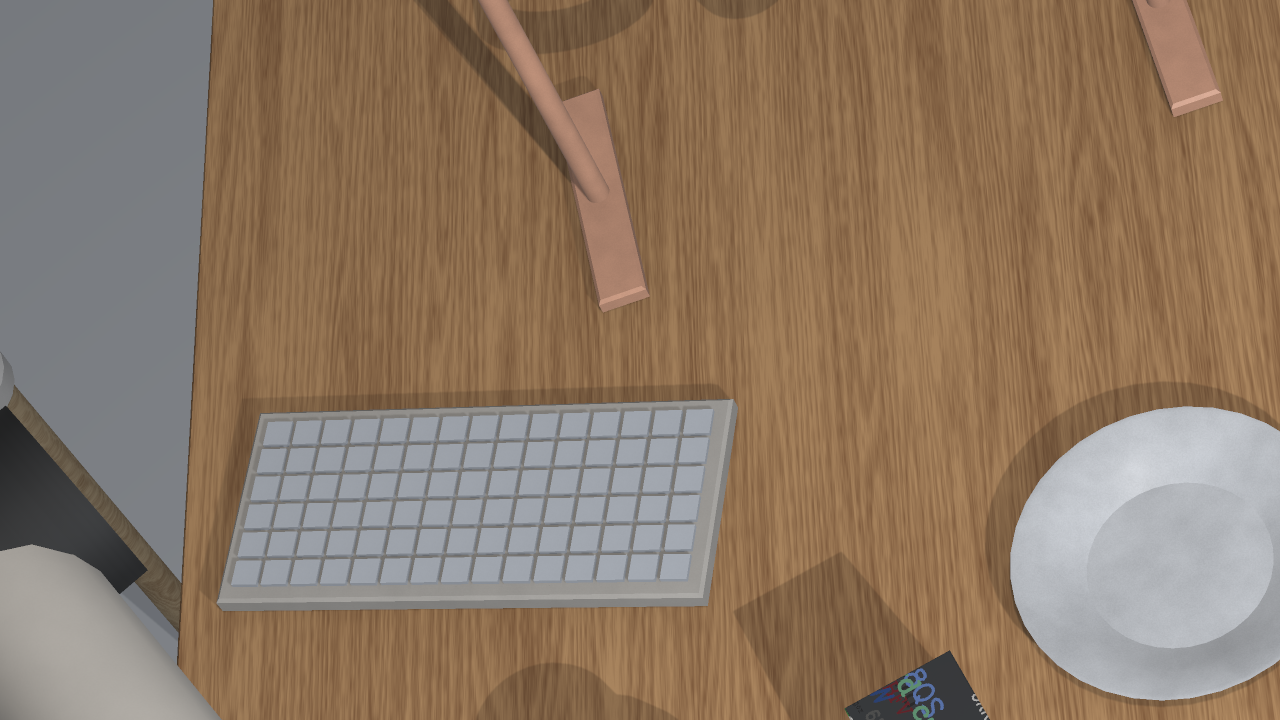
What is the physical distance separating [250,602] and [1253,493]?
586 millimetres

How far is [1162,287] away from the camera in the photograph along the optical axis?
81.07 inches

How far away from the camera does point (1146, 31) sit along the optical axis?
214.4 centimetres

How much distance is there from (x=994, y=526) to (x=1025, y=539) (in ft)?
0.116

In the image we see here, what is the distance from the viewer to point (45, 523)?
159.6 centimetres

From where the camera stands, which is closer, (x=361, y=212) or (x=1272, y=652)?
(x=1272, y=652)

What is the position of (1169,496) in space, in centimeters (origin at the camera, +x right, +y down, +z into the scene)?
(29.0, 7.5, 198.1)

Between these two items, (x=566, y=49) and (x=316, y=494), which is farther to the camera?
(x=566, y=49)

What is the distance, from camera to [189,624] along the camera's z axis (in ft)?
7.016

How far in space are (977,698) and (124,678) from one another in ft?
1.696

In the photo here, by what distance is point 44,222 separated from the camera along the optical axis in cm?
335.1

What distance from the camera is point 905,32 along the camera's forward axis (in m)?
2.212

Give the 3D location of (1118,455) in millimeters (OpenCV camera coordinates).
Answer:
(264, 53, 1993)

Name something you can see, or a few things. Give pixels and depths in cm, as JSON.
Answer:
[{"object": "keyboard", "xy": [482, 507], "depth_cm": 210.2}]

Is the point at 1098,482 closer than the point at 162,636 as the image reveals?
Yes

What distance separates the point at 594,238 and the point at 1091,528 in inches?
14.93

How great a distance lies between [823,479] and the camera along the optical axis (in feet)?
6.756

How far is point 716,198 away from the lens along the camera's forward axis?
218.9 centimetres
